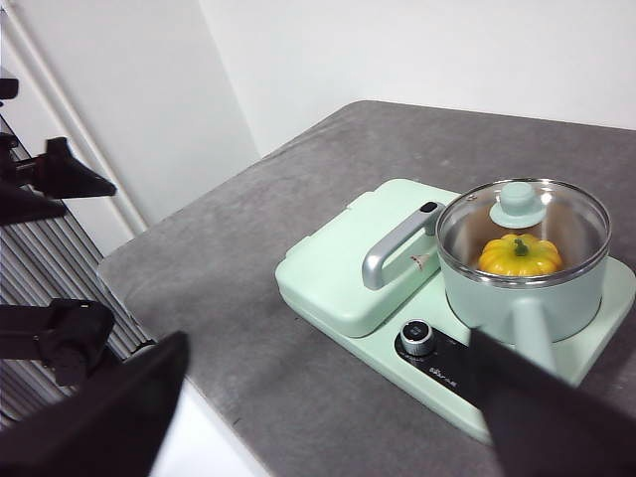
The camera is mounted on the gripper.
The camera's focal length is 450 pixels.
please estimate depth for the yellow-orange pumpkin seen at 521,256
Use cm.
45.9 centimetres.
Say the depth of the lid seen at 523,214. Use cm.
42.5 centimetres.
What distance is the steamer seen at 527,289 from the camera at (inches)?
15.6 inches.
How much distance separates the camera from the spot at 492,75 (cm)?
91.3 centimetres.
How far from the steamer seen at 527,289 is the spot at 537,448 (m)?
0.338 metres.
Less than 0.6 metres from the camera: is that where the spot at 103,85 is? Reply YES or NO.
NO.
